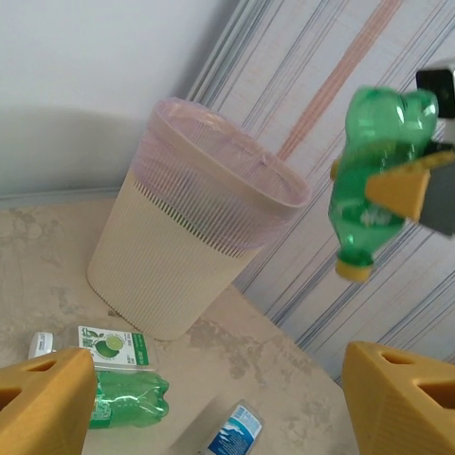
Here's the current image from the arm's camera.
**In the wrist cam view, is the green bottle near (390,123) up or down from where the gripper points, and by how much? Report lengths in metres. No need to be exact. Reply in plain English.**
Jog 0.02 meters up.

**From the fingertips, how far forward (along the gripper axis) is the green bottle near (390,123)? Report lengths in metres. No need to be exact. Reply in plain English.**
Approximately 0.20 meters.

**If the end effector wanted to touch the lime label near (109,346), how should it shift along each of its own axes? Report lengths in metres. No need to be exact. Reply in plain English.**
Move the gripper 0.14 meters to the left, 0.28 meters down and 0.29 meters forward.

